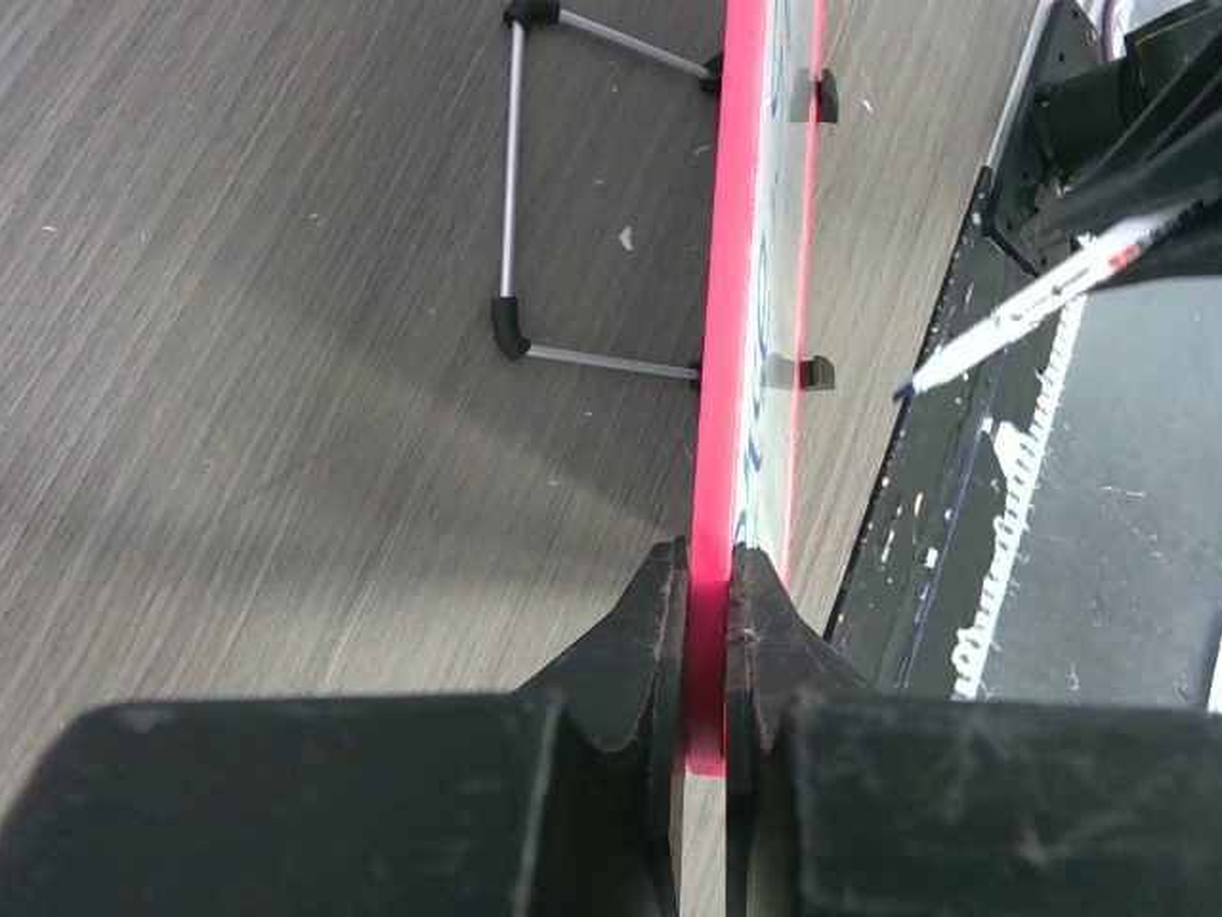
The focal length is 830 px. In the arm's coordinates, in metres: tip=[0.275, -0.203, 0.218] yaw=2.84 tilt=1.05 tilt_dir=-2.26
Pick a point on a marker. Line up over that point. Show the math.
Marker: at (1110, 253)
Spot straight below the gripper: (419, 536)
Offset right in the image ≈ 0.127 m
Offset up in the image ≈ 0.078 m
Image right, in the arm's axes = (cos(yaw), sin(yaw)) = (cos(2.84), sin(2.84)) = (-0.955, 0.297)
Image up, in the arm's axes = (-sin(yaw), cos(yaw)) = (-0.297, -0.955)
Move = offset right * image right + offset up * image up = 0.127 * (-0.955, 0.297) + 0.078 * (-0.297, -0.955) = (-0.144, -0.037) m
New position = tip + move = (0.275, -0.203) + (-0.144, -0.037) = (0.131, -0.240) m
Distance to move = sqrt((-0.144)^2 + (-0.037)^2) = 0.149 m
Lined up before the move (within 0.02 m)? 0.149 >= 0.02, so no
